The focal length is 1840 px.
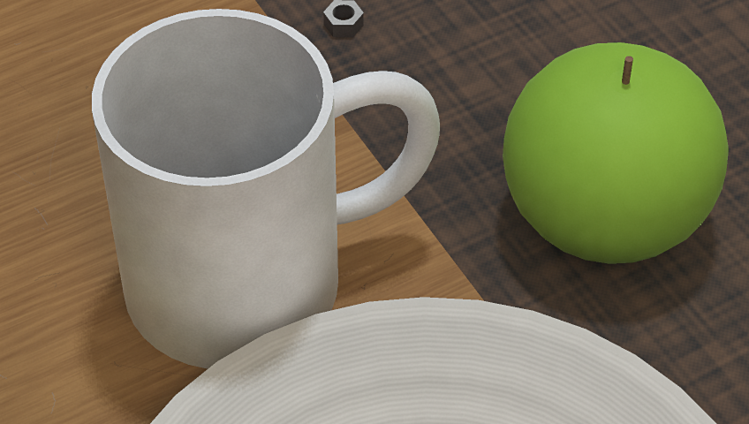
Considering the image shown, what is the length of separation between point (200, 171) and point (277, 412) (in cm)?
9.5

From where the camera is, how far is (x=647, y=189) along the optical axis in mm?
564

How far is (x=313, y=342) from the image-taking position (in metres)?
0.568

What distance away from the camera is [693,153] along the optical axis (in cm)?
56.8

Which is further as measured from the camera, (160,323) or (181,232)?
(160,323)

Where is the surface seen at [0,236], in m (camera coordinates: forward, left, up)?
(0.618, 0.126, -0.008)

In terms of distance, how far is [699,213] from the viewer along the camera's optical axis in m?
0.580

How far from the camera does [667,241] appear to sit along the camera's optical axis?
58.1cm

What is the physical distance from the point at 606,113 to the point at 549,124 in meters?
0.018

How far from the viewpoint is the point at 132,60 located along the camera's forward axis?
21.77 inches

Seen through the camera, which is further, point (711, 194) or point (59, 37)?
point (59, 37)

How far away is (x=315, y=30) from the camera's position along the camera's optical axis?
0.680 metres

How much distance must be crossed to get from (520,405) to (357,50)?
6.69 inches

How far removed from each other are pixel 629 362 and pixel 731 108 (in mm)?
135

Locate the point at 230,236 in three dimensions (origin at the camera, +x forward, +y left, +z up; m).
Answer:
(0.531, 0.042, -0.007)

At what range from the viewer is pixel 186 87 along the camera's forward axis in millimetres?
577

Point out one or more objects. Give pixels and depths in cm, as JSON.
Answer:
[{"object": "nut", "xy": [344, 11], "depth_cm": 68.2}]

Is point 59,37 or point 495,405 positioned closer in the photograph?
point 495,405
